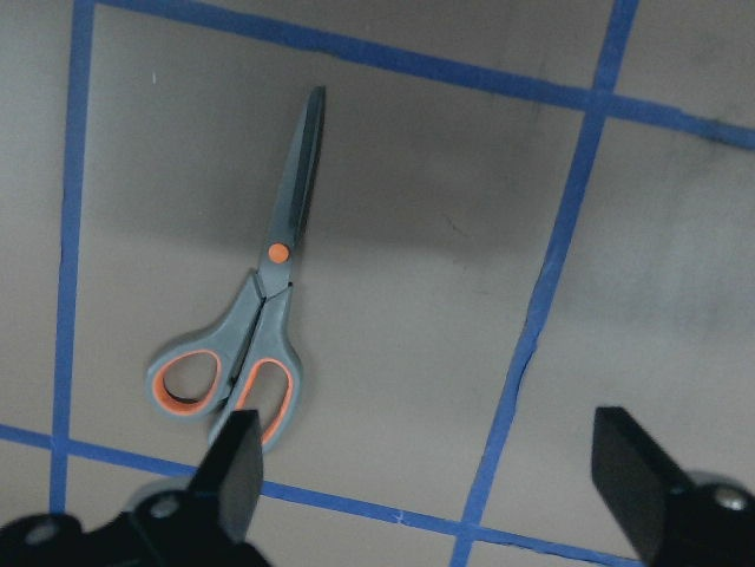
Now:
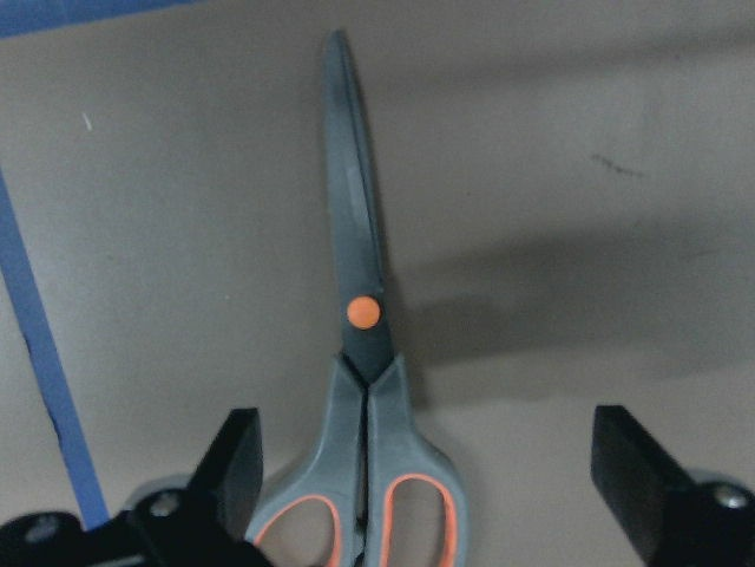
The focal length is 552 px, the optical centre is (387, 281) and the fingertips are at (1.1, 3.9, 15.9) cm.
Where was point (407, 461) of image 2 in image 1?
[273, 351]
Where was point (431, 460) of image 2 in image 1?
[288, 355]
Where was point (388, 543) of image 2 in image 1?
[245, 396]
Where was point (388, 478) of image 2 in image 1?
[258, 357]
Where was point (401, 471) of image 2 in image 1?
[267, 356]
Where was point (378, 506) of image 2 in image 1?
[246, 372]
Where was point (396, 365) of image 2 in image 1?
[286, 292]
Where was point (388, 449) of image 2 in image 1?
[264, 340]
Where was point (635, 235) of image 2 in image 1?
[451, 269]
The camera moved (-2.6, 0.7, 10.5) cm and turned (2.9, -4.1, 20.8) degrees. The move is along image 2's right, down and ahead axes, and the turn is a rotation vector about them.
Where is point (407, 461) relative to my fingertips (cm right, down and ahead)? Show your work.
Match in image 1: (273, 351)
Lens distortion: small
Without the rotation = (273, 351) rotated by (-2.9, 4.1, -20.8) degrees = (349, 407)
Shift in x = 349 − 407 = -58 px
Pixels from centre = 349 − 387 = -38 px
Depth = (focal length × move right − pixels from centre × move ahead) ÷ shift = (552 × (-2.6) − (-38) × 10.5) ÷ (-58) = (-1435.2 − (-399)) ÷ (-58) = -1036.2 ÷ (-58) = 17.9 cm
Right of the camera = (x − centre x) × depth ÷ focal length = (407 − 387) × 17.9 ÷ 552 = 0.6 cm
Down from the camera = (y − centre y) × depth ÷ focal length = (461 − 281) × 17.9 ÷ 552 = 5.8 cm
Offset = (right, down, depth) − fingertips = (0.6, 5.8, 17.9) − (1.1, 3.9, 15.9) = (-0.5, 1.9, 2.0) cm
Between the fingers? no
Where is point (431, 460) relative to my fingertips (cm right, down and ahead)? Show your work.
Match in image 1: (288, 355)
Lens distortion: small
Without the rotation = (288, 355) rotated by (-2.9, 4.1, -20.8) degrees = (364, 406)
Shift in x = 364 − 431 = -67 px
Pixels from centre = 364 − 387 = -23 px
Depth = (focal length × move right − pixels from centre × move ahead) ÷ shift = (552 × (-2.6) − (-23) × 10.5) ÷ (-67) = (-1435.2 − (-241.5)) ÷ (-67) = -1193.7 ÷ (-67) = 17.8 cm
Right of the camera = (x − centre x) × depth ÷ focal length = (431 − 387) × 17.8 ÷ 552 = 1.4 cm
Down from the camera = (y − centre y) × depth ÷ focal length = (460 − 281) × 17.8 ÷ 552 = 5.8 cm
Offset = (right, down, depth) − fingertips = (1.4, 5.8, 17.8) − (1.1, 3.9, 15.9) = (0.3, 1.9, 1.9) cm
Between the fingers? no
